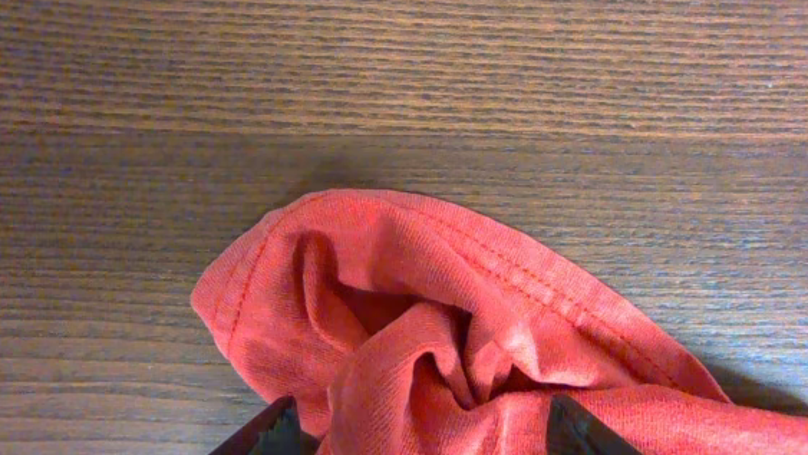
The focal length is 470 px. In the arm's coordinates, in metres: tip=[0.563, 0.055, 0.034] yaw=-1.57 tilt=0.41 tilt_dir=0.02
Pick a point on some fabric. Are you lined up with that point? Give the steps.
Fabric: pixel (389, 310)
Spot straight below the gripper: (425, 391)
Error right in the picture ≈ -0.010 m
Error up in the picture ≈ 0.018 m
Picture right, in the arm's axes = (cos(yaw), sin(yaw)) = (cos(-1.57), sin(-1.57)) = (0.001, -1.000)
Picture up, in the arm's axes = (-sin(yaw), cos(yaw)) = (1.000, 0.001)
Move = error right × picture right + error up × picture up = -0.010 × (0.001, -1.000) + 0.018 × (1.000, 0.001) = (0.018, 0.010) m
Target = tip + move = (0.563, 0.055) + (0.018, 0.010) = (0.581, 0.065) m
Distance to move = √(0.018² + 0.010²) = 0.021 m
Lined up (within 0.02 m)? 0.021 ≥ 0.02, so no
